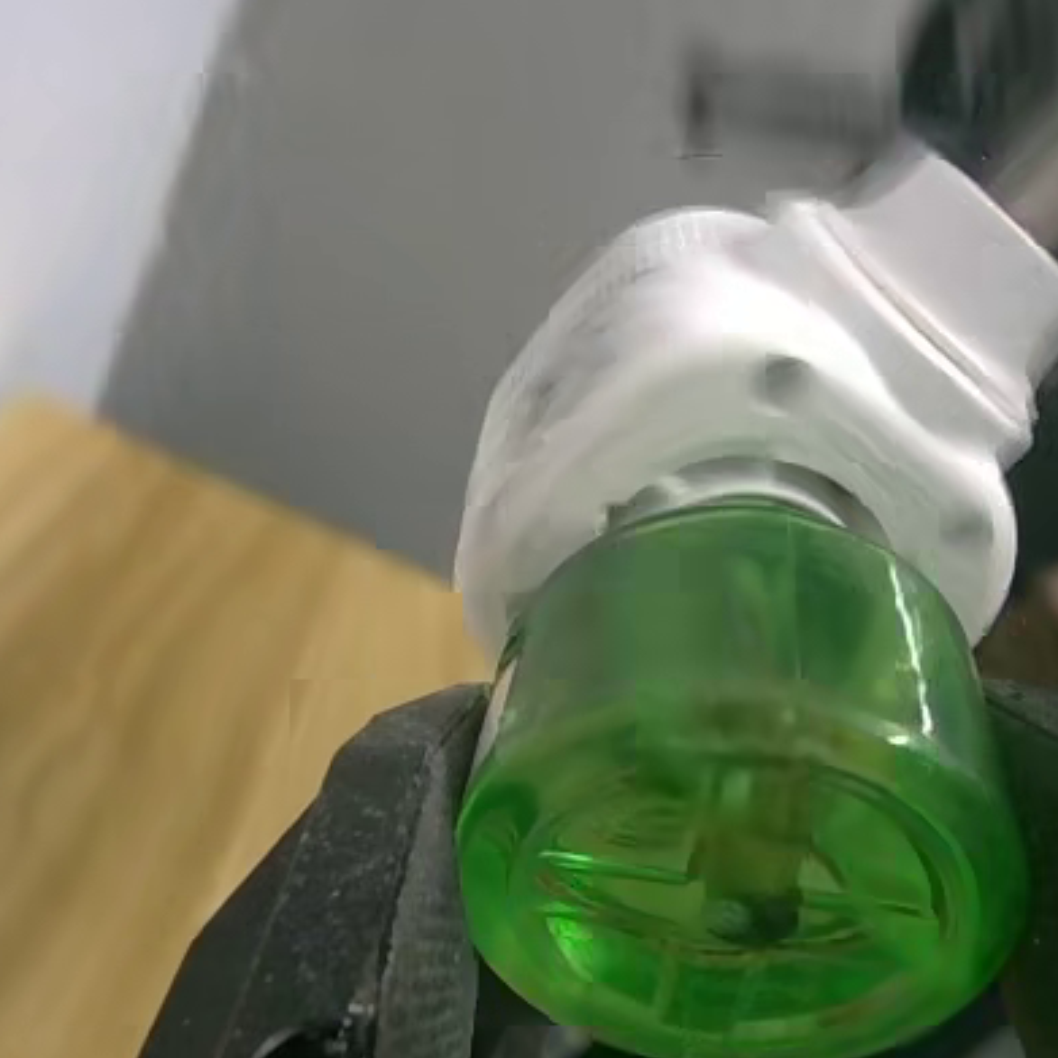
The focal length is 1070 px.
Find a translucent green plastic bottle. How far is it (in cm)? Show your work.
Position in the image: (740, 845)
Edge pixels: (463, 860), (985, 730)
Size in pixels = sqrt((985 - 463)^2 + (860 - 730)^2) = 538 px
Actual size ≈ 4.0 cm
Distance from the camera = focal length * actual size / size in pixels = 1070 * 4.0 / 538 = 8.0 cm
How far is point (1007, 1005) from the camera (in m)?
0.09
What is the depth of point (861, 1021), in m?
0.09
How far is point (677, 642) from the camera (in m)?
0.08
